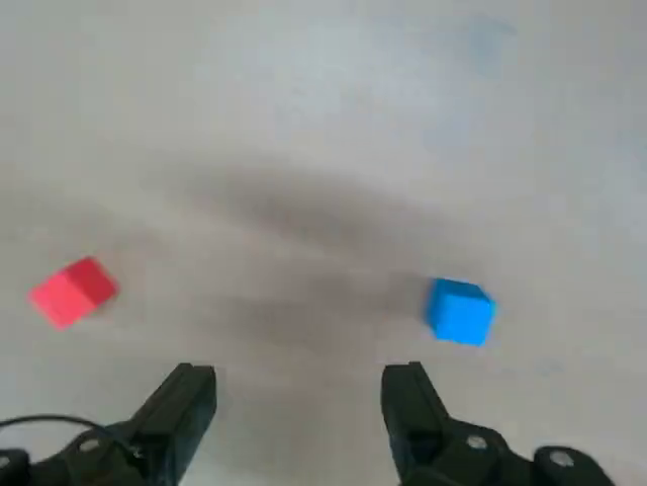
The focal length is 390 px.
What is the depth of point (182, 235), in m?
0.293
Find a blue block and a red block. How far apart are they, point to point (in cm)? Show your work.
Blue block: at (459, 312), depth ≈ 27.6 cm
Red block: at (74, 292), depth ≈ 27.0 cm
Gap across the image ≈ 27.0 cm
Depth gap = 27.6 − 27.0 = 0.6 cm
Total distance = √(gap across the image² + depth gap²) = √(27.0² + 0.6²) = 27.0 cm
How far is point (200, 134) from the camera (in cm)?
27.3
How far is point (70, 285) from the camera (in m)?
0.268
